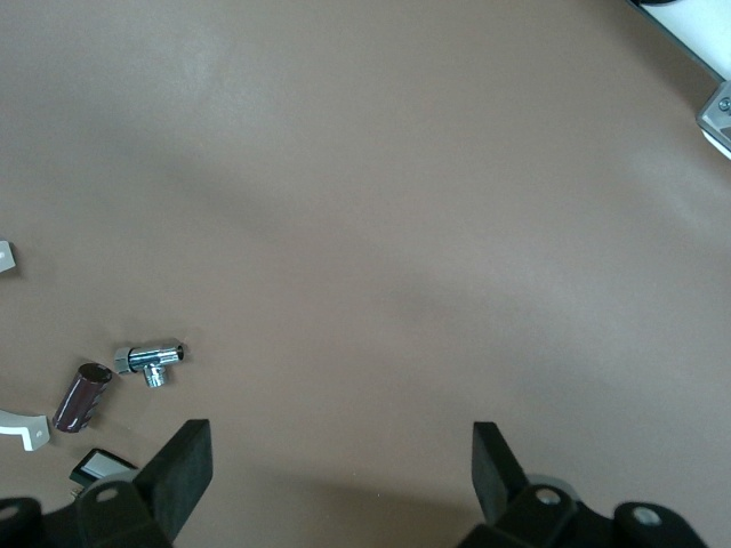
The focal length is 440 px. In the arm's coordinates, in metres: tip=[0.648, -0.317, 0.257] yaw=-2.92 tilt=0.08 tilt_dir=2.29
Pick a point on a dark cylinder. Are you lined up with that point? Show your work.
Dark cylinder: pixel (82, 397)
Where the gripper would land: (347, 300)
Error right in the picture ≈ -0.249 m
Error up in the picture ≈ -0.083 m
Picture right, in the arm's axes = (cos(yaw), sin(yaw)) = (cos(-2.92), sin(-2.92)) = (-0.976, -0.220)
Picture up, in the arm's axes = (-sin(yaw), cos(yaw)) = (0.220, -0.976)
Move = error right * picture right + error up * picture up = -0.249 * (-0.976, -0.220) + (-0.083) * (0.220, -0.976) = (0.225, 0.136) m
Target = tip + move = (0.648, -0.317) + (0.225, 0.136) = (0.873, -0.181) m
Distance to move = sqrt(0.225^2 + 0.136^2) = 0.263 m
Lined up (within 0.02 m)? 0.263 >= 0.02, so no
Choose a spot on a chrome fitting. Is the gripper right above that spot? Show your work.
Chrome fitting: pixel (152, 361)
Where the gripper would land: (347, 300)
Error right in the picture ≈ -0.182 m
Error up in the picture ≈ -0.050 m
Picture right, in the arm's axes = (cos(yaw), sin(yaw)) = (cos(-2.92), sin(-2.92)) = (-0.976, -0.220)
Picture up, in the arm's axes = (-sin(yaw), cos(yaw)) = (0.220, -0.976)
Move = error right * picture right + error up * picture up = -0.182 * (-0.976, -0.220) + (-0.050) * (0.220, -0.976) = (0.167, 0.089) m
Target = tip + move = (0.648, -0.317) + (0.167, 0.089) = (0.815, -0.228) m
Distance to move = sqrt(0.167^2 + 0.089^2) = 0.189 m
Lined up (within 0.02 m)? 0.189 >= 0.02, so no
